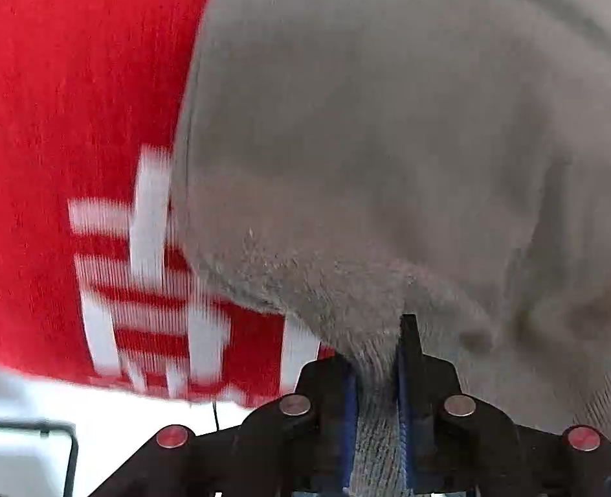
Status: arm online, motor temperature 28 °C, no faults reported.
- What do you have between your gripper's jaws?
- Grey ribbed fabric
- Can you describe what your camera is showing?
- Grey fabric with a ribbed part lies between the dark jaws of a gripper, next to something red with white markings, with a bright white area at the lower left.
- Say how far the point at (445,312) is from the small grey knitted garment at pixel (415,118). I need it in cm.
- ~9.8 cm
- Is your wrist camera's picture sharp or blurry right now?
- It is somewhat blurry, with the fabric and the red and white pattern looking smeared.
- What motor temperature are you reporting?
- 28 °C
